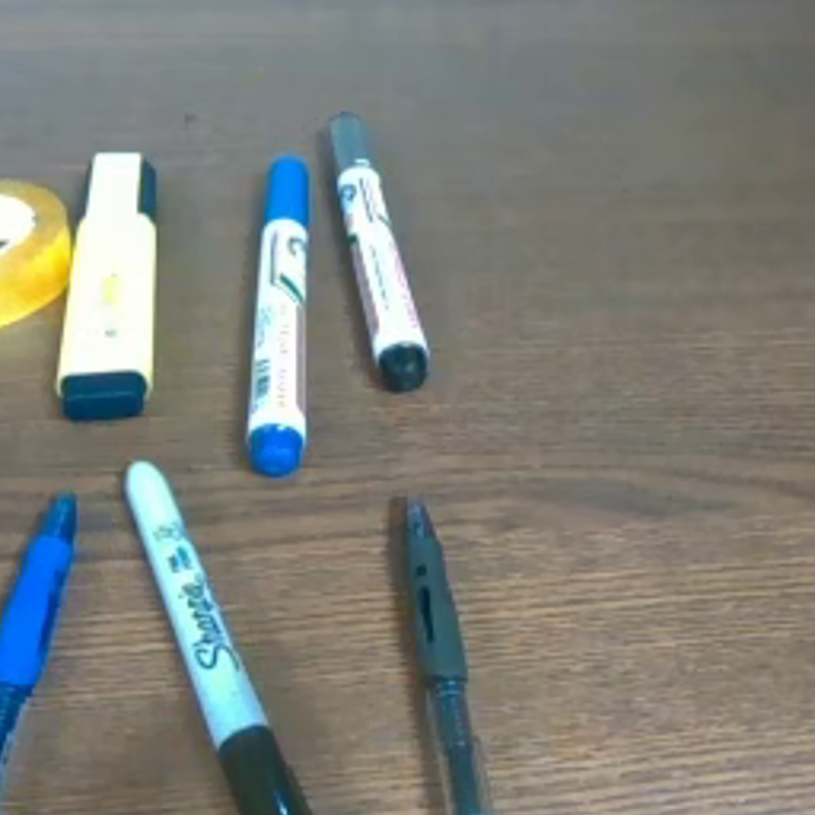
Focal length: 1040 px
Of the blue-capped marker at column 288, row 189 and the yellow highlighter, which lies nearer to the camera?
the yellow highlighter

Quick check: width of the yellow highlighter, in centimetres?
roughly 2.5 cm

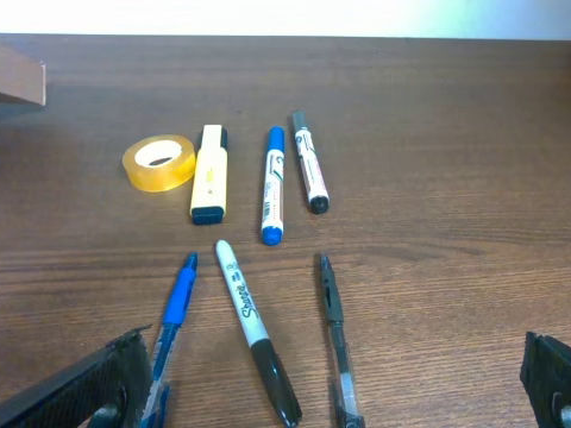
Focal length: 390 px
Of the yellow highlighter and the blue-capped marker at column 276, row 138, which lies nearer to the camera?
the yellow highlighter

